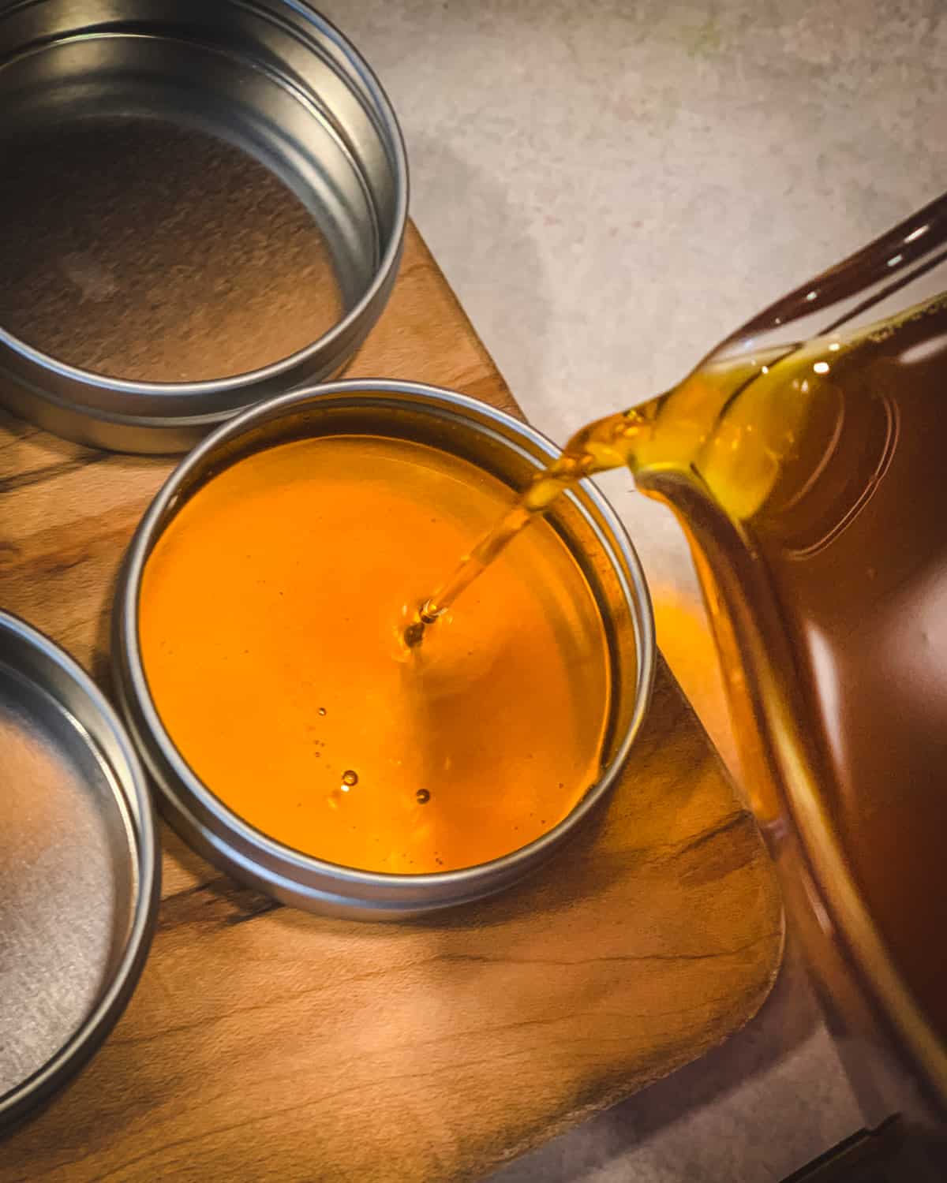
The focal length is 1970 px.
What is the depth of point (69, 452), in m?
0.235
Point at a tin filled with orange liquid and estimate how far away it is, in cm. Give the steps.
Position in the image: (336, 666)
Edge pixels: (185, 463), (563, 837)
Apparent size = √((563 − 185)² + (837 − 463)²) = 532 px
Actual size ≈ 6.6 cm
Distance from the camera = focal length × actual size ÷ apparent size = 1970 × 6.6 ÷ 532 = 24.4 cm
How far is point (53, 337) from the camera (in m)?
0.248
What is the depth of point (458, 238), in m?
0.312
